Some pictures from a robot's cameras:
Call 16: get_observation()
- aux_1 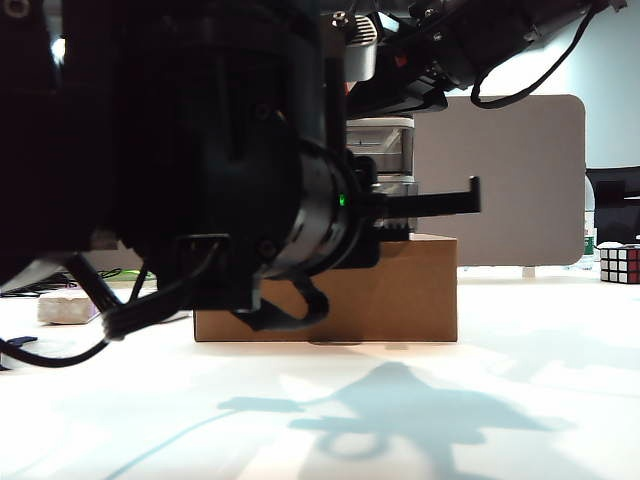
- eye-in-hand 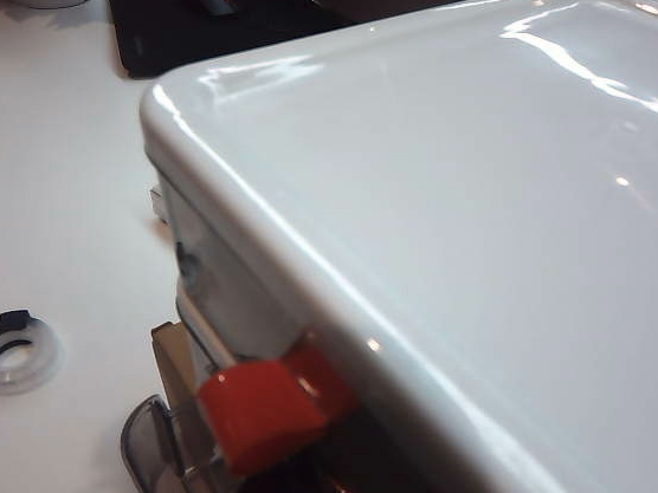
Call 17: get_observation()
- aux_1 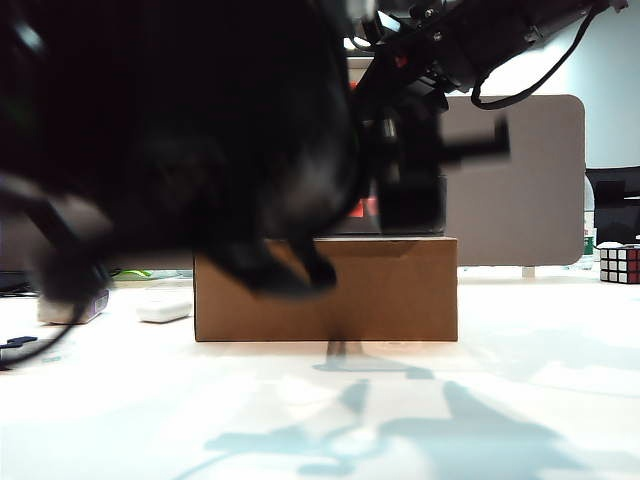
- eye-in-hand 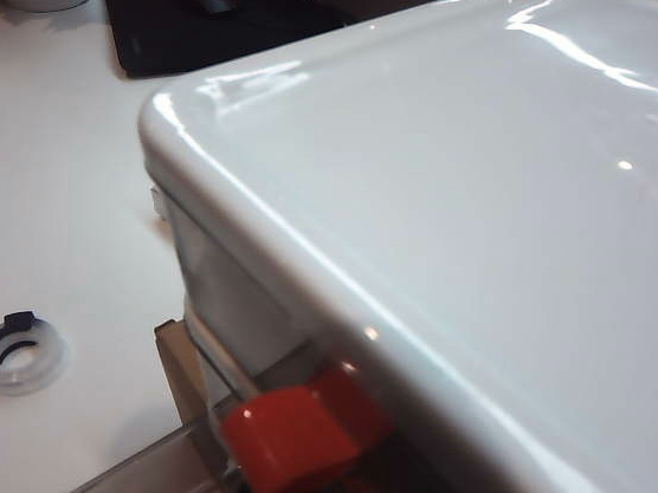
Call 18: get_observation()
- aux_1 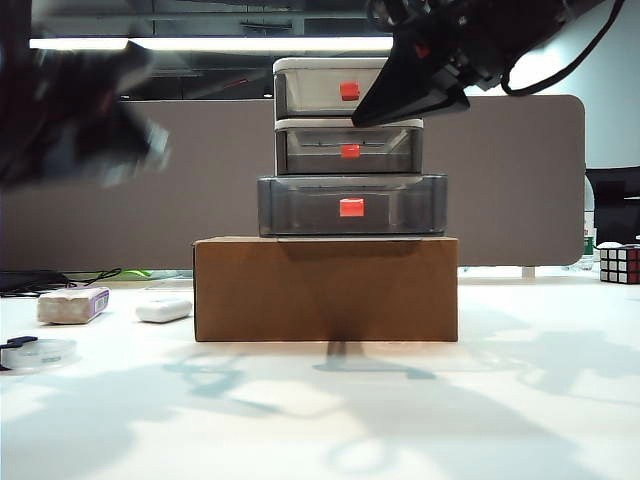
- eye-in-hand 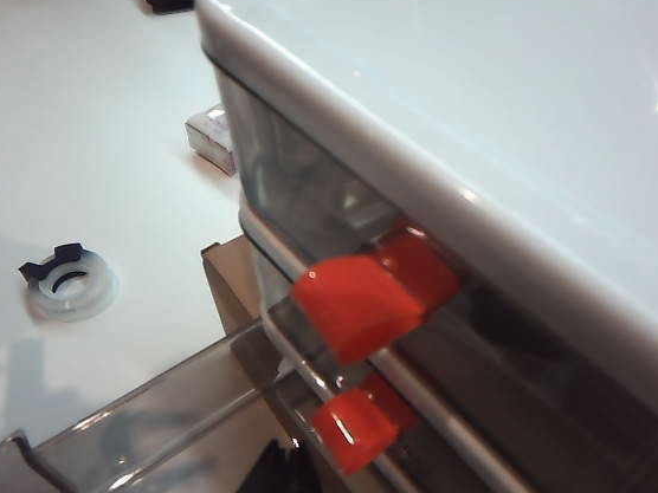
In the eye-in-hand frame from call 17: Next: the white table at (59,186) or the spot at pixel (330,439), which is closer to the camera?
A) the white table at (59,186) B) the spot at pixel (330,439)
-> B) the spot at pixel (330,439)
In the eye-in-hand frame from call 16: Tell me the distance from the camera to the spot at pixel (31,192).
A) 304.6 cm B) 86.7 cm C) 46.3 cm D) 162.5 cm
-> C) 46.3 cm
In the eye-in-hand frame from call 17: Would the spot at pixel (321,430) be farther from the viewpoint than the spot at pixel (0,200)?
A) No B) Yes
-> A) No
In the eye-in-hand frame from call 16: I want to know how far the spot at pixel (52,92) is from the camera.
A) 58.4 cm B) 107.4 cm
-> A) 58.4 cm
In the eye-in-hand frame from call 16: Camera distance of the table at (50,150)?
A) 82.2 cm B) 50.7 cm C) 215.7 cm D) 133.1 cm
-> B) 50.7 cm
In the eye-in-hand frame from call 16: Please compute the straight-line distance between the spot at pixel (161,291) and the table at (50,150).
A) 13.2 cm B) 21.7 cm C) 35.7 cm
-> B) 21.7 cm
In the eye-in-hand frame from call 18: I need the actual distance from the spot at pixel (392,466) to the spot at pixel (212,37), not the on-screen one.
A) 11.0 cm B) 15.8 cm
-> A) 11.0 cm
